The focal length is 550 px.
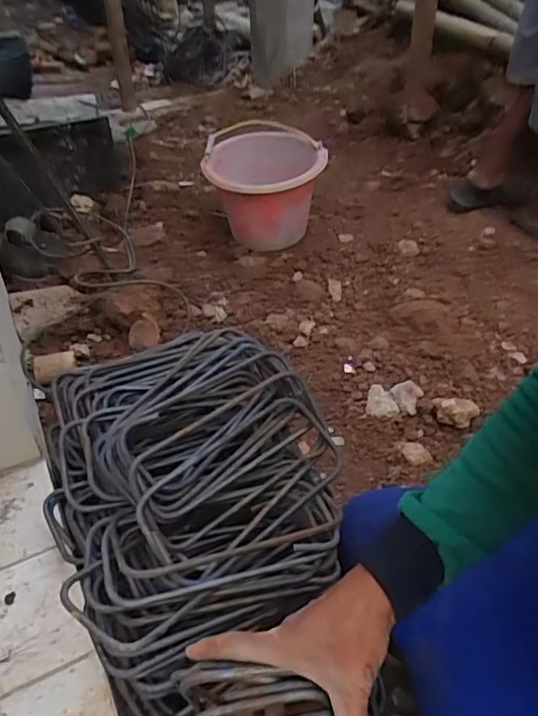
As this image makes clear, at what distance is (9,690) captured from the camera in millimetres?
575

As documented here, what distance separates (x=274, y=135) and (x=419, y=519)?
1.036m

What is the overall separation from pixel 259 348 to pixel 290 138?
0.729m

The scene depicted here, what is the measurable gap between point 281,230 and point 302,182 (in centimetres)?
12.0

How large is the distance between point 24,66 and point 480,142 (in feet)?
3.839

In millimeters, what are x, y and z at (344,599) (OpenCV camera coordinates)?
(57, 182, 412)

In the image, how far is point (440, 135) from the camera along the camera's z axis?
5.086ft

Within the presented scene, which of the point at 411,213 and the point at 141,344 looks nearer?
the point at 141,344

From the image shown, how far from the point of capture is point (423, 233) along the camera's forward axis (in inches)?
51.02

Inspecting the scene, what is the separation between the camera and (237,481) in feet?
2.158

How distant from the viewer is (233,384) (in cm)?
74.7

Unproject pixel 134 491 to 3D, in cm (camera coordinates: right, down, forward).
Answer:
(-14.4, 14.3, 58.3)

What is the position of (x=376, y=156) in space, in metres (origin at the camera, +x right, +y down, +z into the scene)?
(0.299, -0.563, 1.540)

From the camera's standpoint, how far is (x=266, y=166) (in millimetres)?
1236

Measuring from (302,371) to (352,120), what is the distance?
3.278ft

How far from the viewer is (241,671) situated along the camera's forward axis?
0.424 metres

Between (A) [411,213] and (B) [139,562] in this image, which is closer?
(B) [139,562]

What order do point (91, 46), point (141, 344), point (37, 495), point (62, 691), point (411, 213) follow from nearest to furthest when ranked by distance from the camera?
point (62, 691) → point (37, 495) → point (141, 344) → point (411, 213) → point (91, 46)

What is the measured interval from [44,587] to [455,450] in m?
0.641

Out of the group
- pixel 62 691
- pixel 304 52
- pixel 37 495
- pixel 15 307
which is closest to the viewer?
pixel 62 691

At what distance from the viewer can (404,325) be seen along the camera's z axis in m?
1.076

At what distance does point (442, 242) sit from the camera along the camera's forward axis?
1.274 meters

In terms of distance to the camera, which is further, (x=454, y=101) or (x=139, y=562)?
(x=454, y=101)
